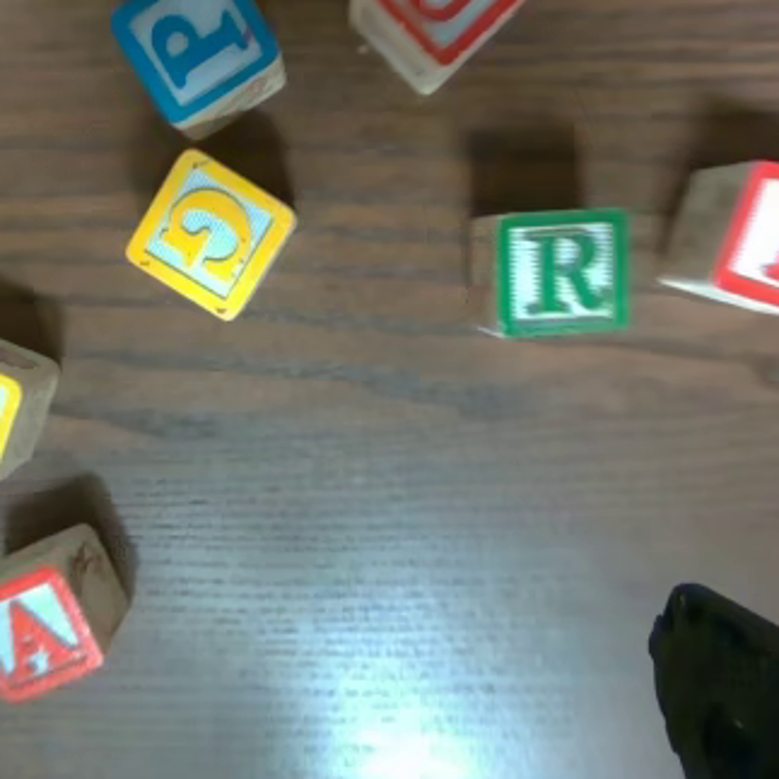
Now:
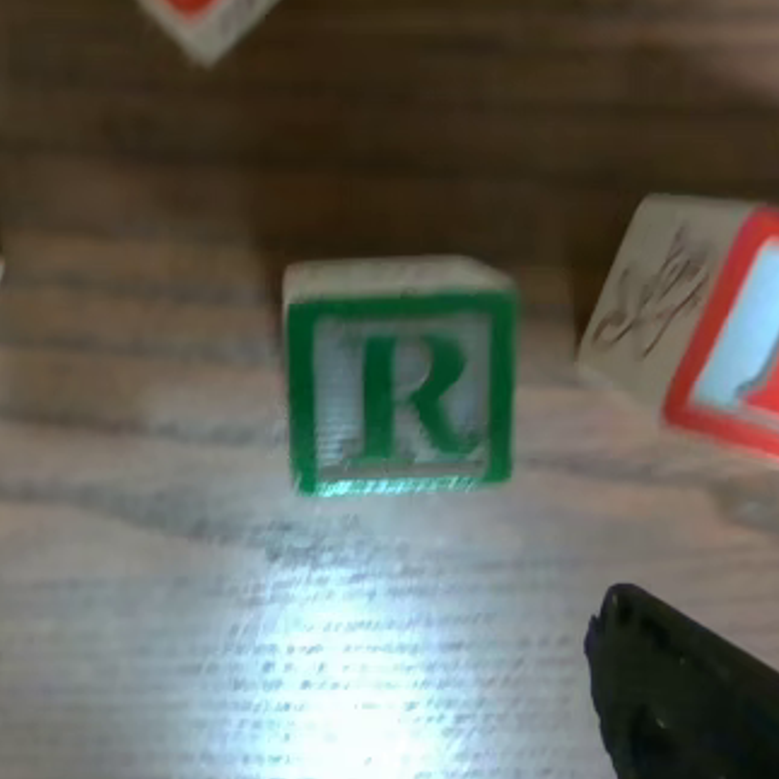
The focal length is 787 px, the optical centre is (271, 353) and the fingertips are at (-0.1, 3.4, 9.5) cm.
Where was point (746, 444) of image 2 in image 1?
[767, 302]
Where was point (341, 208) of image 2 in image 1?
[506, 181]
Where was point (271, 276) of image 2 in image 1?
[463, 224]
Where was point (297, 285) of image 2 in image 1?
[488, 221]
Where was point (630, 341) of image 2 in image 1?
[693, 252]
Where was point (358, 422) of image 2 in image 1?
[536, 290]
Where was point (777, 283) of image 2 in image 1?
[778, 204]
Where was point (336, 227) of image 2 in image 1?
[503, 193]
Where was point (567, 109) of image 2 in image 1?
[647, 117]
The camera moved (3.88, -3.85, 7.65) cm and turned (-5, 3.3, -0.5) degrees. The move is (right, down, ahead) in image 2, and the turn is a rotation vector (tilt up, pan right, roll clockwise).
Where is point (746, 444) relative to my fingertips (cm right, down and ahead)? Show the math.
Match in image 1: (767, 302)
Lens distortion: small
Corrected for the turn = (767, 302) rotated by (5, -3.3, 0.5) degrees = (711, 239)
Parallax in y = 239 - 444 = -205 px
Pixels from centre = 239 - 353 = -114 px
Depth = (focal length × move down - pixels from centre × move ahead) / parallax = (787 × (-3.85) - (-114) × 7.65) / (-205) = (-3029.95 - (-872.1)) / (-205) = -2157.85 / (-205) = 10.5 cm
Right of the camera = (x - centre x) × depth / focal length = (746 - 271) × 10.5 / 787 = 6.3 cm
Down from the camera = (y - centre y) × depth / focal length = (444 - 353) × 10.5 / 787 = 1.2 cm
From the fingertips = (right, down, depth) - fingertips = (6.3, 1.2, 10.5) - (-0.1, 3.4, 9.5) = (6.4, -2.2, 1.0) cm
Between the fingers? no
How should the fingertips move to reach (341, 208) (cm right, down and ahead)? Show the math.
Match in image 1: (506, 181)
Lens distortion: small
Corrected for the turn = (506, 181) rotated by (5, -3.3, 0.5) degrees = (464, 113)
Parallax in x = 464 - 341 = 123 px
Pixels from centre = 464 - 271 = 193 px
Depth = (focal length × move right - pixels from centre × move ahead) / parallax = (787 × 3.88 - 193 × 7.65) / 123 = (3053.56 - 1476.45) / 123 = 1577.11 / 123 = 12.8 cm
Right of the camera = (x - centre x) × depth / focal length = (341 - 271) × 12.8 / 787 = 1.1 cm
Down from the camera = (y - centre y) × depth / focal length = (208 - 353) × 12.8 / 787 = -2.4 cm
From the fingertips = (right, down, depth) - fingertips = (1.1, -2.4, 12.8) - (-0.1, 3.4, 9.5) = (1.2, -5.8, 3.3) cm
Between the fingers? no
